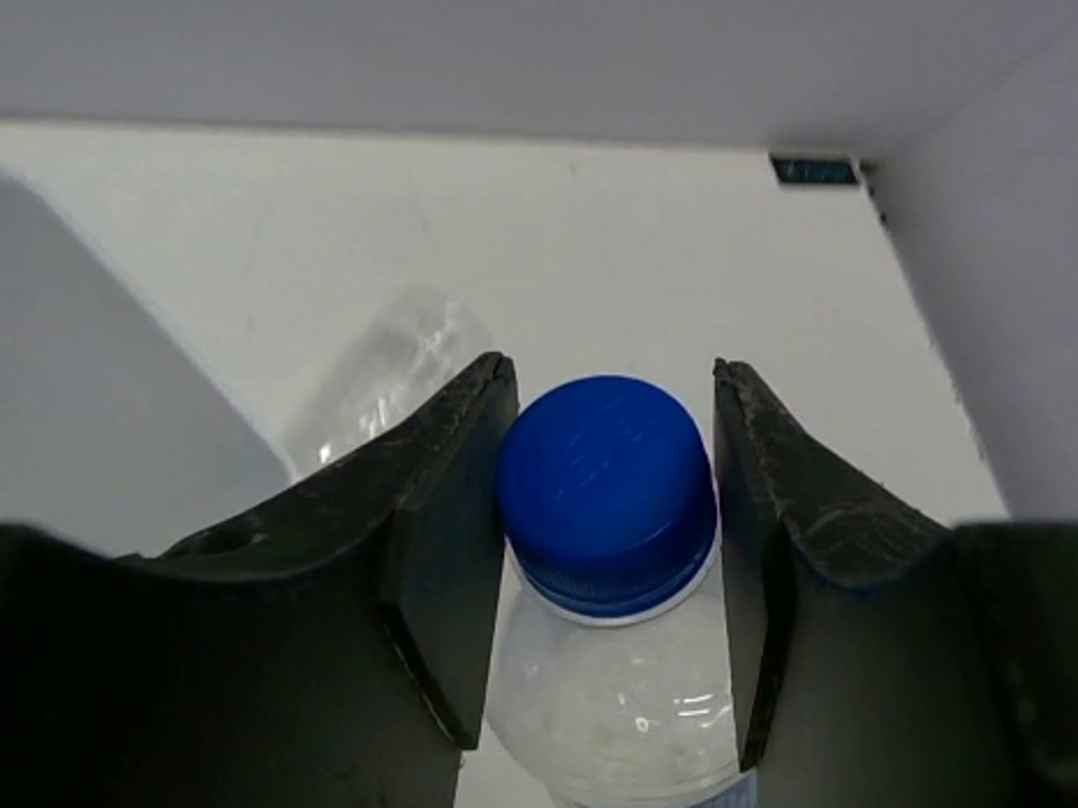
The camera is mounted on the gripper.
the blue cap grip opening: 2.9 centimeters.
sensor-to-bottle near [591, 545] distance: 11.8 centimeters.
